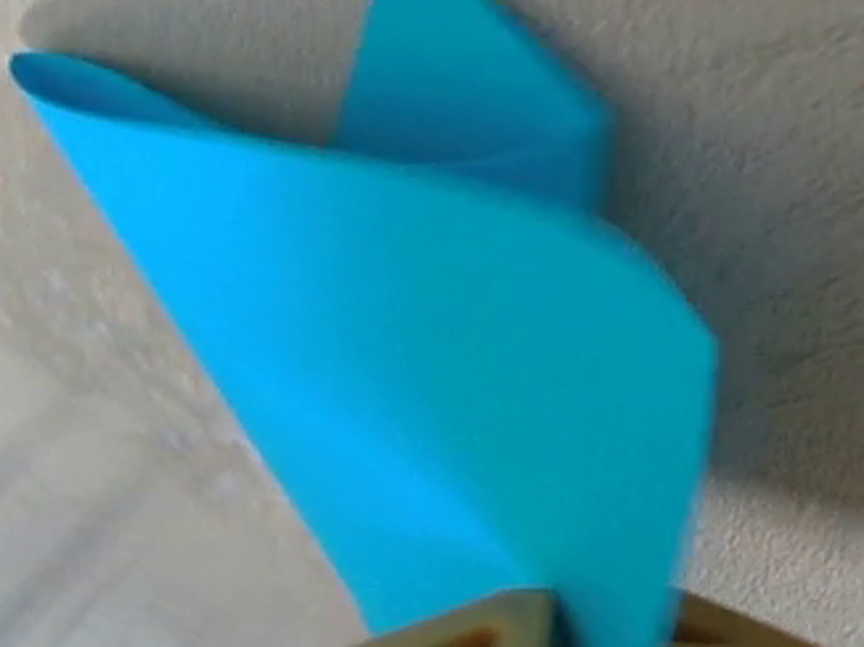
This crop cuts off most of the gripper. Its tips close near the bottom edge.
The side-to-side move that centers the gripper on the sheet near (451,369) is 11 millimeters to the left.
